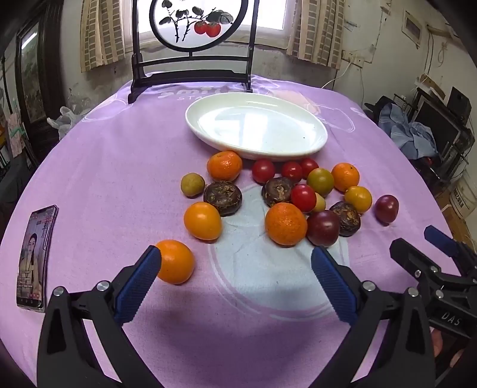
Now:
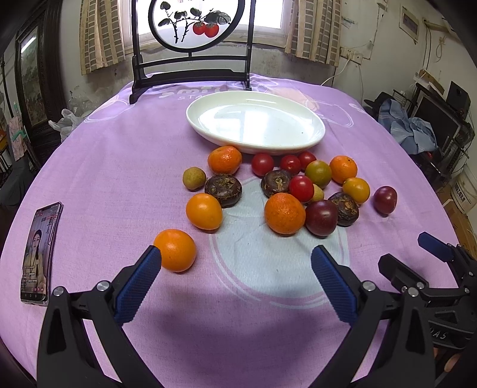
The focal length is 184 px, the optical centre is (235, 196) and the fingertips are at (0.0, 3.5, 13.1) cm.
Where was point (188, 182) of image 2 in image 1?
[186, 189]
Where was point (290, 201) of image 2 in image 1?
[292, 212]
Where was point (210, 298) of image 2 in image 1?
[209, 310]
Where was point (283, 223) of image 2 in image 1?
[284, 235]
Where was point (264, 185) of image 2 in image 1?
[265, 193]
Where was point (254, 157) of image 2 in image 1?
[254, 163]
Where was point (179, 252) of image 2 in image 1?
[177, 264]
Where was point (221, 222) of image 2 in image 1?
[220, 232]
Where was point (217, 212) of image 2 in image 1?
[216, 222]
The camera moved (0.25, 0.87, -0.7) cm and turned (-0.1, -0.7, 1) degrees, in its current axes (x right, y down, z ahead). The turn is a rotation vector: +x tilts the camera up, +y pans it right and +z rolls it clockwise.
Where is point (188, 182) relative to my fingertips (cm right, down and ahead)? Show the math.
Same point in image 1: (186, 189)
Lens distortion: small
Without the rotation = (186, 189) rotated by (0.1, 0.7, -1) degrees = (188, 190)
Shift in y = 190 − 182 = 8 px, too small to triangulate
Depth ≈ 20.9 cm
Right of the camera ≈ -5.5 cm
Down from the camera ≈ -1.6 cm
From the fingertips = (right, down, depth) − fingertips = (-5.5, -1.6, 20.9) − (0.0, 3.5, 13.1) = (-5.5, -5.1, 7.8) cm
If I closed now, would that point be between the fingertips? no
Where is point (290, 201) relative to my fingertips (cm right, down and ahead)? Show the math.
Same point in image 1: (292, 212)
Lens distortion: small
Without the rotation = (292, 212) rotated by (0.1, 0.7, -1) degrees = (295, 211)
Shift in y = 211 − 201 = 10 px
Pixels from centre = 211 − 196 = 15 px
Depth = (focal length × move down − pixels from centre × move ahead) ÷ shift = (184 × 0.87 − 15 × (-0.7)) ÷ 10 = (160.08 − (-10.5)) ÷ 10 = 170.58 ÷ 10 = 17.1 cm
Right of the camera = (x − centre x) × depth ÷ focal length = (290 − 235) × 17.1 ÷ 184 = 5.1 cm
Down from the camera = (y − centre y) × depth ÷ focal length = (201 − 196) × 17.1 ÷ 184 = 0.5 cm
From the fingertips = (right, down, depth) − fingertips = (5.1, 0.5, 17.1) − (0.0, 3.5, 13.1) = (5.1, -3.0, 4.0) cm
If I closed now, would that point be between the fingertips? no
